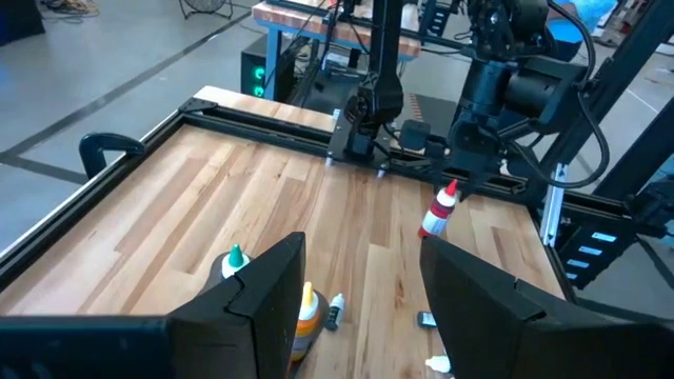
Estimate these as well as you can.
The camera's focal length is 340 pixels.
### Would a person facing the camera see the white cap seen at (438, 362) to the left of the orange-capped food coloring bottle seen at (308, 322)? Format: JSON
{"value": "yes"}

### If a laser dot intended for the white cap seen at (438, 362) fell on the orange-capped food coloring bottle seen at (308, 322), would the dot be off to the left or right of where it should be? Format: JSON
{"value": "left"}

